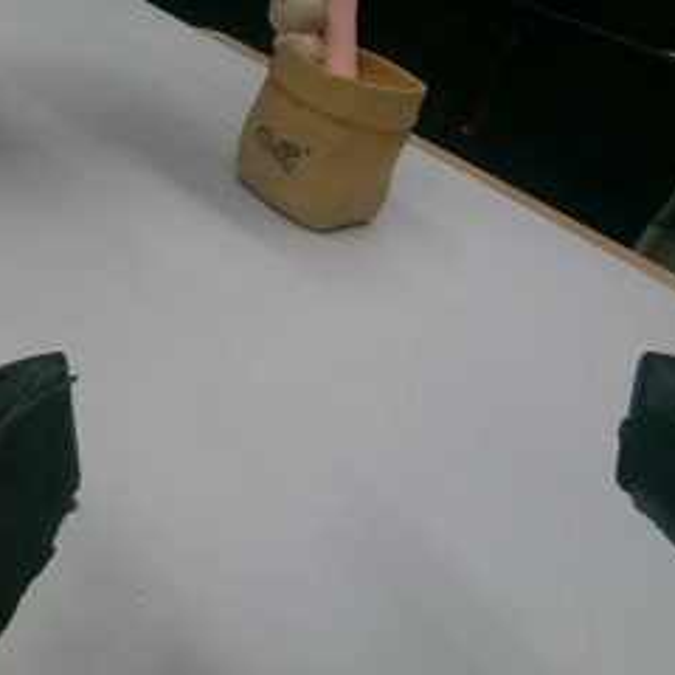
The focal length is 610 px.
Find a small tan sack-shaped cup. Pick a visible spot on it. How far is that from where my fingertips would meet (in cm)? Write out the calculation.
Where the fingertips would meet: at (345, 373), depth ≈ 11.2 cm
Small tan sack-shaped cup: at (324, 133), depth ≈ 28.6 cm
Forward = object depth - fingertip depth = 28.6 - 11.2 = 17.4 cm
Right of the fingertips ≈ 0.4 cm
Down from the fingertips ≈ -10.2 cm
Total distance = √(forward² + right² + down²) = √(17.4² + 0.4² + (-10.2)²) = 20.2 cm
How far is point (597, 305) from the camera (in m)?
0.34
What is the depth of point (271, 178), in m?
0.31
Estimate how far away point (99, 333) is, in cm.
20.9
